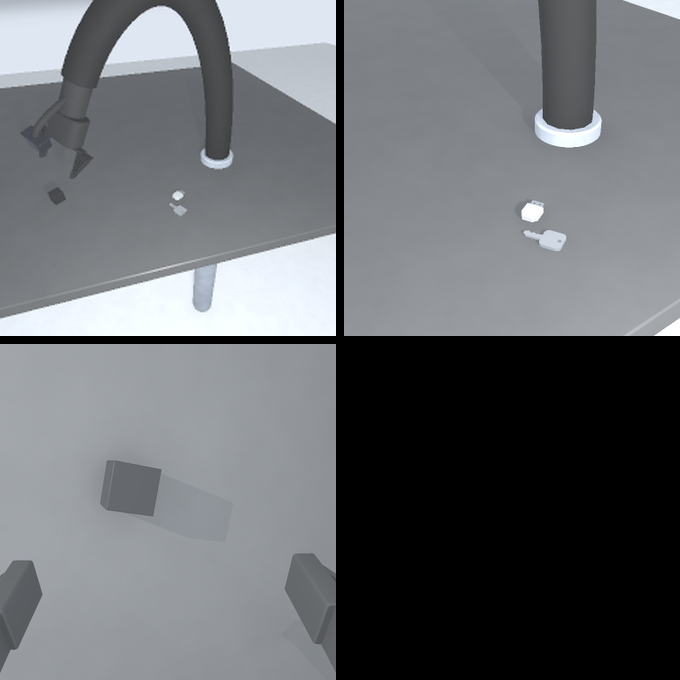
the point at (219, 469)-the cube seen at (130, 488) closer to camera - The cube seen at (130, 488)
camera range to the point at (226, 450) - 0.198 m
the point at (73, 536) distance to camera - 0.172 m
